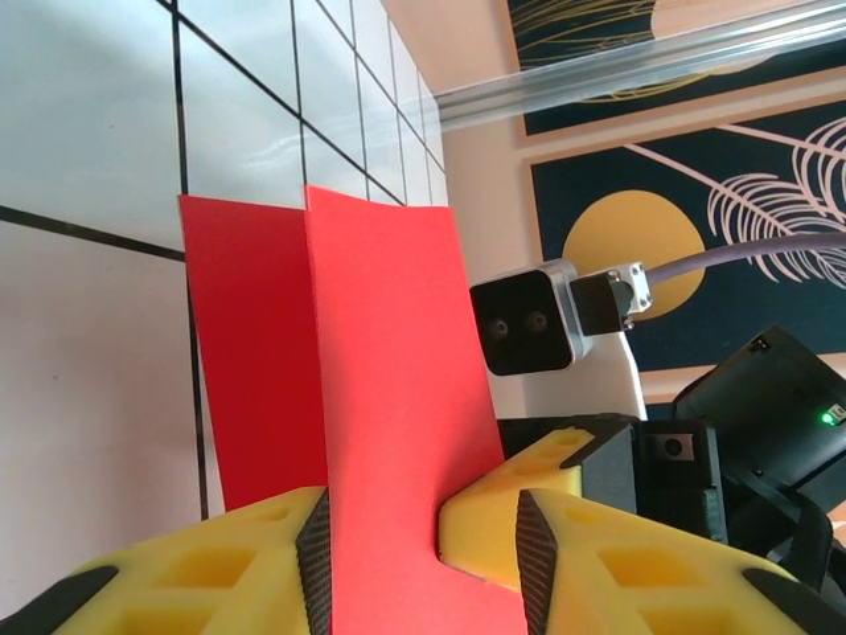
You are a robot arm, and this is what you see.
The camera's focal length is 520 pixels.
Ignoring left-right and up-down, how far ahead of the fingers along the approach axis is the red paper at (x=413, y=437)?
Estimated 0.036 meters.
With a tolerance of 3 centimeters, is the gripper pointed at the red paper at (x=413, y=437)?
Yes
